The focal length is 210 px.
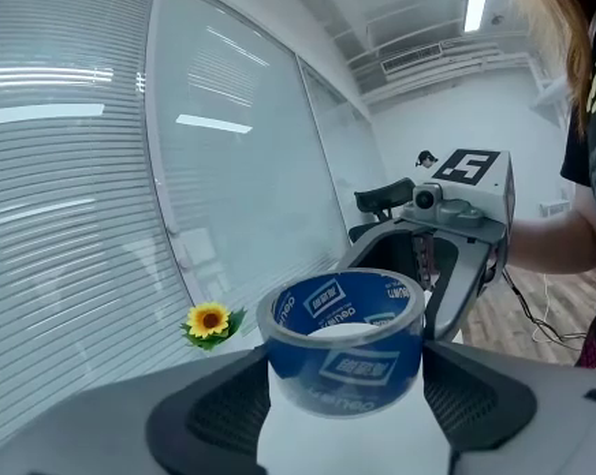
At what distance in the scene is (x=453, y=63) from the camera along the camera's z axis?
6.066ft

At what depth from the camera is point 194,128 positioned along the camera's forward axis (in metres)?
0.644

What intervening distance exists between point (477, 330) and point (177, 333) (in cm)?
170.8

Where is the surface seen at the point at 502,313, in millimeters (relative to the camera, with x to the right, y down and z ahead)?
(1527, 599, 1031)

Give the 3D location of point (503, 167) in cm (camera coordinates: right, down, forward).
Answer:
(16.6, -6.1, 11.2)

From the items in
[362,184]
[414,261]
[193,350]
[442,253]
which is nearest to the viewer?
[442,253]

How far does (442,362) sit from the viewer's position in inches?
2.29

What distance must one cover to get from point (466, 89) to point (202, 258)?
4129 millimetres

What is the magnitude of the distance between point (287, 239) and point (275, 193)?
214 millimetres

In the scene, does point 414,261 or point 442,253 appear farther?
point 414,261

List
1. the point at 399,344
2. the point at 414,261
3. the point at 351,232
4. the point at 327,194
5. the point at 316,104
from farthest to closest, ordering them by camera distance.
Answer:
the point at 316,104
the point at 327,194
the point at 351,232
the point at 414,261
the point at 399,344

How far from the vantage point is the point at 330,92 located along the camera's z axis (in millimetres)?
1776

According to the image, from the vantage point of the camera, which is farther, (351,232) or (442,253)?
(351,232)

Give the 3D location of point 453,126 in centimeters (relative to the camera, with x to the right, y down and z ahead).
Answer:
(238.7, -184.1, 244.7)

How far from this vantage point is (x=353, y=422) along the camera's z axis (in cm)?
22.5

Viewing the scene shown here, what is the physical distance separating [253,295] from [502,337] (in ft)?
5.045

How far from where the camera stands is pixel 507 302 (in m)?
1.094

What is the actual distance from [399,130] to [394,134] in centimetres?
11.7

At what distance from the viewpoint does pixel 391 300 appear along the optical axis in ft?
0.377

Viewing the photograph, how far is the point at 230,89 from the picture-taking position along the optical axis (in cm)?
78.7

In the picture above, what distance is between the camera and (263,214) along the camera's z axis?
83.5cm

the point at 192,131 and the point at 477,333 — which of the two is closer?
the point at 192,131

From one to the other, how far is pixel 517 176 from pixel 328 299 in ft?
12.856
